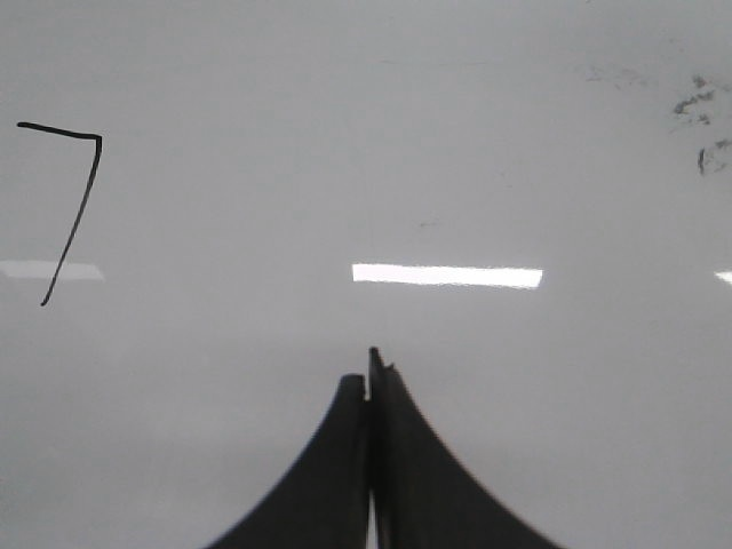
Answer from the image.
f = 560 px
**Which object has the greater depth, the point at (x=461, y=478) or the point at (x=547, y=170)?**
It's the point at (x=547, y=170).

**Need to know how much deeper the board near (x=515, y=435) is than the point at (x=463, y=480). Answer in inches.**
9.7in, approximately.

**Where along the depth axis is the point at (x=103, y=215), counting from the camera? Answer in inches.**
I'd estimate 13.6in.

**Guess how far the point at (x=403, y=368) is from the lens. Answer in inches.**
Around 12.9in.

